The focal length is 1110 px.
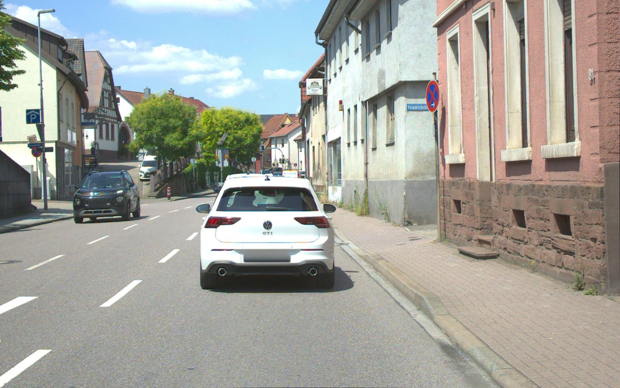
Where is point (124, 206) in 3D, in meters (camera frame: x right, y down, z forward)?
(-5.84, 0.51, 35.23)

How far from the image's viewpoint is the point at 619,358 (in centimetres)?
813

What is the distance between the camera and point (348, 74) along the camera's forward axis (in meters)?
42.2

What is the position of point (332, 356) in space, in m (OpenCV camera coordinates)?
(0.21, 1.38, 9.29)

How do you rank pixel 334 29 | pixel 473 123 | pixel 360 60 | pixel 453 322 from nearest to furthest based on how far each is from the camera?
pixel 453 322 → pixel 473 123 → pixel 360 60 → pixel 334 29

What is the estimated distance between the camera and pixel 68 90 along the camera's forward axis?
5915 centimetres

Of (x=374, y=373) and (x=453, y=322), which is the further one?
(x=453, y=322)

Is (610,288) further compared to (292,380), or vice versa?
(610,288)

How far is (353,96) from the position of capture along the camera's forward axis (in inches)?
1575

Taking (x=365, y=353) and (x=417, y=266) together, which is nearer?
(x=365, y=353)

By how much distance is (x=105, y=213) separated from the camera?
115ft

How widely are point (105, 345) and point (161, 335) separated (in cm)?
83

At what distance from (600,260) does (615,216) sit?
599 millimetres

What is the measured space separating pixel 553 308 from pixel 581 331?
1449 mm

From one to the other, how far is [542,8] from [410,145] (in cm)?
1224

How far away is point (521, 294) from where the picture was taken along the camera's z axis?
12202 millimetres

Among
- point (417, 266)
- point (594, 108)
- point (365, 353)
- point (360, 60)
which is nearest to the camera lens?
point (365, 353)

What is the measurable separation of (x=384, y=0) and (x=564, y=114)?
16.0m

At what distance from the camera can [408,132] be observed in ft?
86.9

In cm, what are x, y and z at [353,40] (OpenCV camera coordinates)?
(165, -535, 3983)

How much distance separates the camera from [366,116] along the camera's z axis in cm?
3604

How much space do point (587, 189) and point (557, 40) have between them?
80.8 inches

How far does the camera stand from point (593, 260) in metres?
11.9
